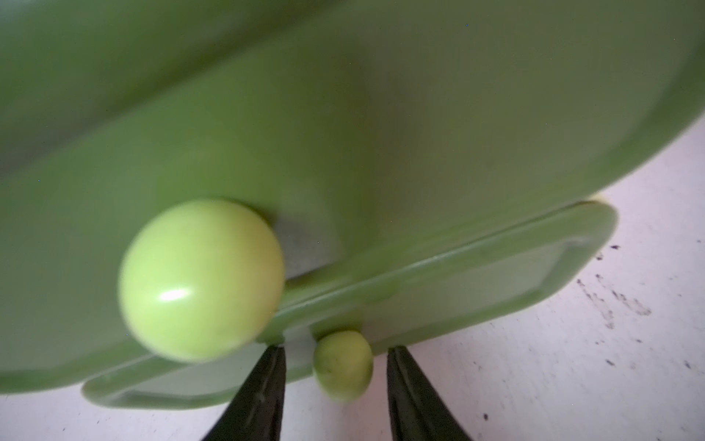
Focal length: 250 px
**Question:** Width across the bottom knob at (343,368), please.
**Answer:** 0.023 m

